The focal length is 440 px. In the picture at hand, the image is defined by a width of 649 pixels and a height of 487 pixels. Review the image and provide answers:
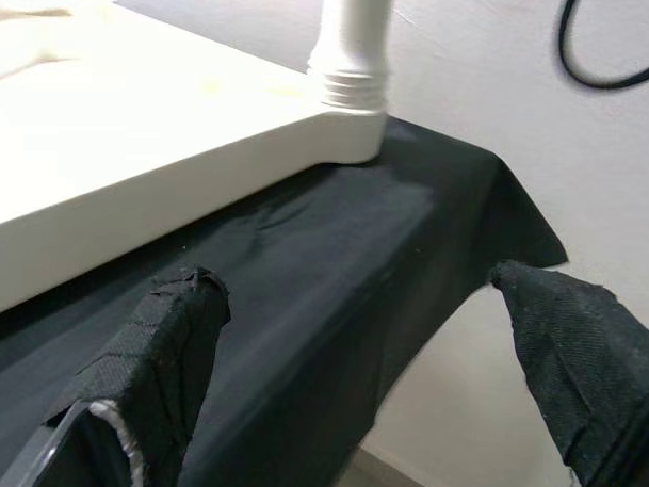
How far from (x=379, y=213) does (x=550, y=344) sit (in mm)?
162

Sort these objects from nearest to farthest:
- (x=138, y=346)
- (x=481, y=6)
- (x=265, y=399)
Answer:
(x=138, y=346) → (x=265, y=399) → (x=481, y=6)

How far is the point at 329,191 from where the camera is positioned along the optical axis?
0.253 meters

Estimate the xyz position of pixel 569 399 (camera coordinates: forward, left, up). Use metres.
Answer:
(0.073, -0.042, -0.027)

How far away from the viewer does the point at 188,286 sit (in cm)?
8.5

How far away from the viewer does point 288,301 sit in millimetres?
179

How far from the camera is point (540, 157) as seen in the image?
16.05 inches

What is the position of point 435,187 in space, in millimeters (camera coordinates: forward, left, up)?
(264, -68, 35)

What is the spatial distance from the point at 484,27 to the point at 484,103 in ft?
0.221

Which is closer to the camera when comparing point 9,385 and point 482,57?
point 9,385

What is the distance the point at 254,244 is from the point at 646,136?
0.351 m

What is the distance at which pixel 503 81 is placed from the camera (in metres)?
0.392

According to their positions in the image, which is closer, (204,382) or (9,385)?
(204,382)

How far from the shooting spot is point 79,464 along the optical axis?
5.5cm

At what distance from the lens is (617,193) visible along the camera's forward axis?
390 mm

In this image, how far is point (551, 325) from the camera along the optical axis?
7.9cm

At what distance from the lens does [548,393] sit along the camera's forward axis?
0.078 m

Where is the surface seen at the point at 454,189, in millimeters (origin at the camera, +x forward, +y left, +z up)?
(266, -80, 34)

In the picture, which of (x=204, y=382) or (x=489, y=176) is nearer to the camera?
(x=204, y=382)

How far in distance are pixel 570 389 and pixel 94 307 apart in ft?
0.544

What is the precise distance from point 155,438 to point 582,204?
1.463 ft

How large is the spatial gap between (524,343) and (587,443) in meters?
0.022

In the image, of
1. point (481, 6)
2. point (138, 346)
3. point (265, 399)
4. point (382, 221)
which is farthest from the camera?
point (481, 6)
